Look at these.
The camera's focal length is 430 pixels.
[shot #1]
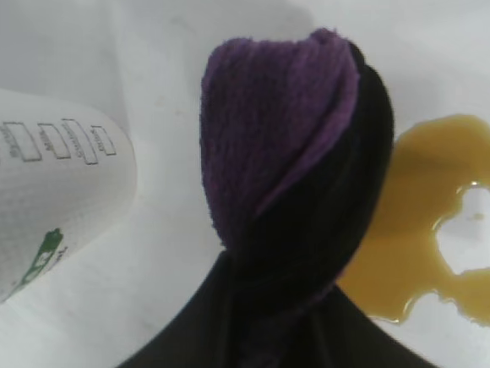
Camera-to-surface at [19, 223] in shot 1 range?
0.105 metres
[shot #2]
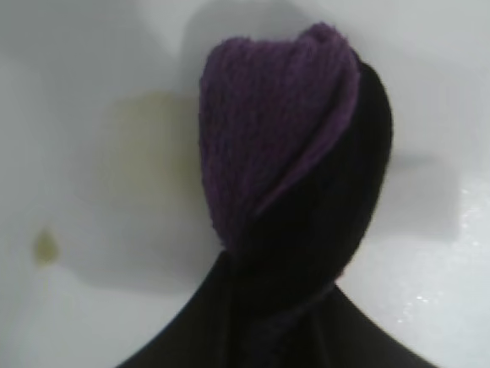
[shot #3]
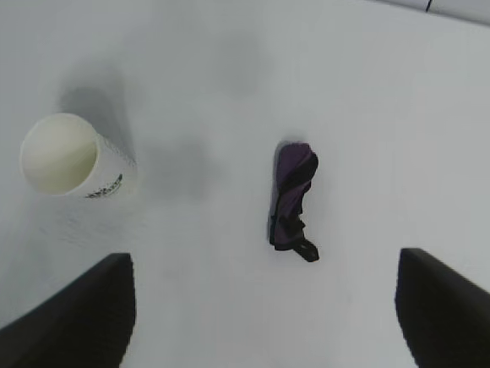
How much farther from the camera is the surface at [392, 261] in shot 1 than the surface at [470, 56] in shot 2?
0.031 metres
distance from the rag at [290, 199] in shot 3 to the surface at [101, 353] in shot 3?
0.381 metres
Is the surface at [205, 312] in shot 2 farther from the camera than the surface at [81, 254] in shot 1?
no
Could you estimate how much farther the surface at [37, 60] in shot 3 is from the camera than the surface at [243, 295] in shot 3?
0.116 metres
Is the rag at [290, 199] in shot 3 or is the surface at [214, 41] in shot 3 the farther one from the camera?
the surface at [214, 41] in shot 3
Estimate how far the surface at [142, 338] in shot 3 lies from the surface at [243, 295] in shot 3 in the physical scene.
0.124 metres
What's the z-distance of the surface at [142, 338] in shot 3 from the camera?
0.496 metres
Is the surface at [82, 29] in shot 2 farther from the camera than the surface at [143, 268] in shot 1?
no
